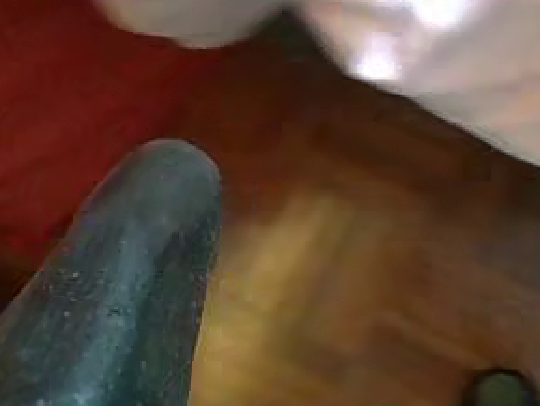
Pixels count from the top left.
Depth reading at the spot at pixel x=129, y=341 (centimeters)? 6.6
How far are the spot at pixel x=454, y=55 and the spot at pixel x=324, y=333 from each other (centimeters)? 40.5
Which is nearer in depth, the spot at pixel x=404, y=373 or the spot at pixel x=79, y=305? spot at pixel x=79, y=305
